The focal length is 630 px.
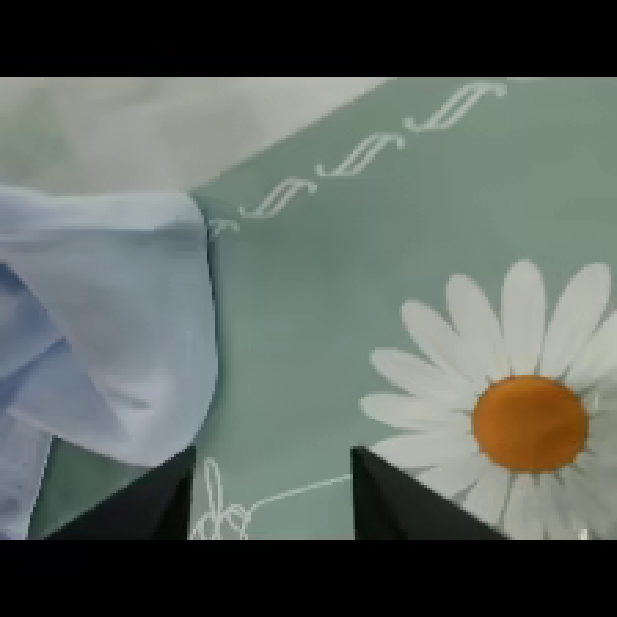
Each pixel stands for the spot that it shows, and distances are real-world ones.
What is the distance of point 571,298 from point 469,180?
5.6 cm

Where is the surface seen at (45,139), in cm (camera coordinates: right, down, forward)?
(-10.0, -9.2, 28.6)

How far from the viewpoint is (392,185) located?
0.24 metres

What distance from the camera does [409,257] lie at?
0.797 feet

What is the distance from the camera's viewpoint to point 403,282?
246 mm

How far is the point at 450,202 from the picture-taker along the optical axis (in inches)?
9.13

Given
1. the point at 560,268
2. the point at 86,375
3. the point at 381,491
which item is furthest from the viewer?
the point at 86,375

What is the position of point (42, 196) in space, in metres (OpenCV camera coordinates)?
(-0.104, -0.068, 0.293)

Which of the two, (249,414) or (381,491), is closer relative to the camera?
(381,491)

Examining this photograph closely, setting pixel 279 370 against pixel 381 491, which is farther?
pixel 279 370

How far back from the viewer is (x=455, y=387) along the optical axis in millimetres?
250

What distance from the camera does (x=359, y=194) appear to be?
24.3 centimetres

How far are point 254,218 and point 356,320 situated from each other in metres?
0.06

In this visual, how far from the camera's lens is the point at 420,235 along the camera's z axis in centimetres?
23.9

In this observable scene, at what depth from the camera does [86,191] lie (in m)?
0.29

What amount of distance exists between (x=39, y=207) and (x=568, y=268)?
22.6 centimetres

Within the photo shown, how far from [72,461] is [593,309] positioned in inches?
10.07

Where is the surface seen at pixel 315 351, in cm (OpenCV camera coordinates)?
(2.0, 0.4, 26.8)

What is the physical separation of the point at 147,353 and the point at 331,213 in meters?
0.11

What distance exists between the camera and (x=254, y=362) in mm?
280

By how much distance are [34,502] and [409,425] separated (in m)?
0.21

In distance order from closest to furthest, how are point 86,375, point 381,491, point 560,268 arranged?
1. point 381,491
2. point 560,268
3. point 86,375
